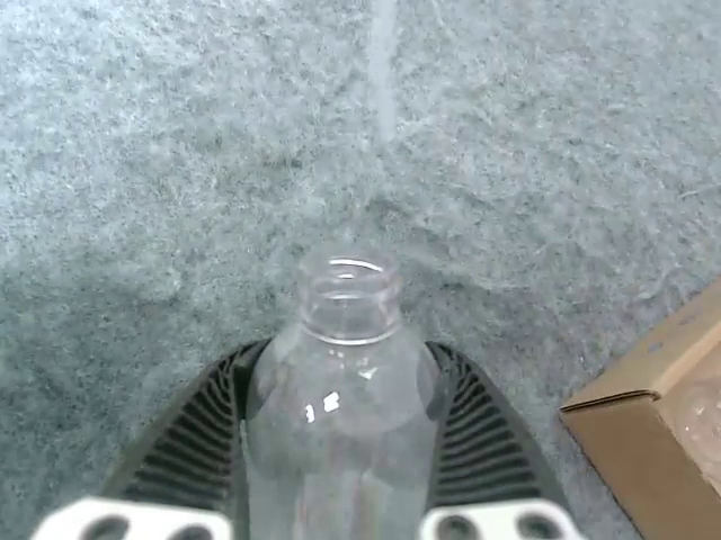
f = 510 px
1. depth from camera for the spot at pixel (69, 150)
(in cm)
19.6 cm
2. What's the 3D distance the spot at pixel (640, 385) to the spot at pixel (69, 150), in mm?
223 mm
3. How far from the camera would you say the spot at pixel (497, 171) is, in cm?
24.5 cm
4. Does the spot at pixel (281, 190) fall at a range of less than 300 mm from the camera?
Yes
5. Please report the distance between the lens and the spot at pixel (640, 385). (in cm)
16.8 cm
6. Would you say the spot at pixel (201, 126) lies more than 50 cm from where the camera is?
No
